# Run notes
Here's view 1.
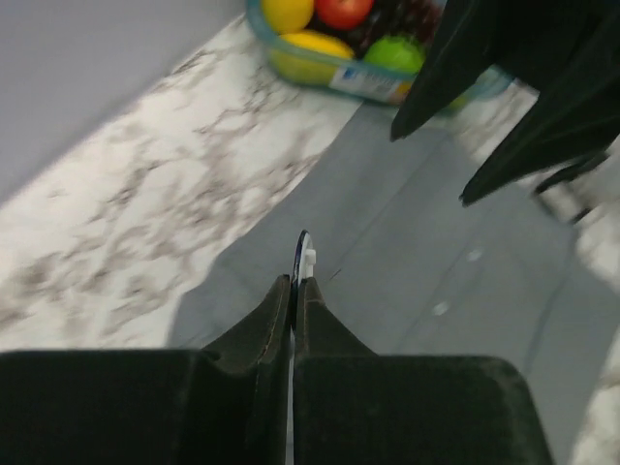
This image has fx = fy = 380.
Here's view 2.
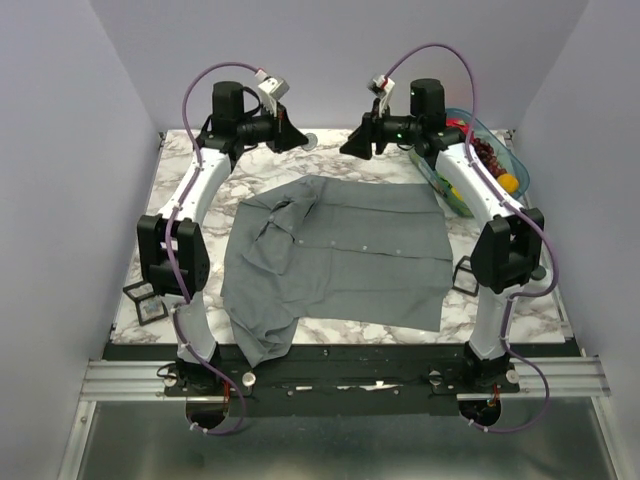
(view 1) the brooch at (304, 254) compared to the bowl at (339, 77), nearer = The brooch.
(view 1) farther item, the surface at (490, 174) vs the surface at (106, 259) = The surface at (106, 259).
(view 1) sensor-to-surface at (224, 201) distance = 17.4 inches.
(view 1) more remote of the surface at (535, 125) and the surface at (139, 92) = The surface at (139, 92).
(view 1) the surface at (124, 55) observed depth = 16.6 inches.
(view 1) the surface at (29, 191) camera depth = 15.6 inches.
